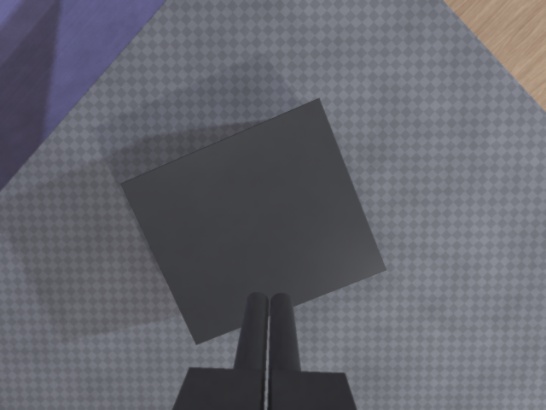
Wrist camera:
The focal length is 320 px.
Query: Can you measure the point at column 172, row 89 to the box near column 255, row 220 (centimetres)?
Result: 18.1 cm
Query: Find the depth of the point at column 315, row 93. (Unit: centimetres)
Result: 35.0 cm
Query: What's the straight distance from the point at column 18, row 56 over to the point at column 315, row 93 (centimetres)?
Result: 59.5 cm
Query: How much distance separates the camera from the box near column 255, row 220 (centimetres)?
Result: 28.7 cm
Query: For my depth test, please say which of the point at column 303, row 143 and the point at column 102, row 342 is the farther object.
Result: the point at column 102, row 342
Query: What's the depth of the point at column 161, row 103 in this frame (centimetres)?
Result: 35.4 cm
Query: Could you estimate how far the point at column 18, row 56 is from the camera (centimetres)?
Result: 59.7 cm
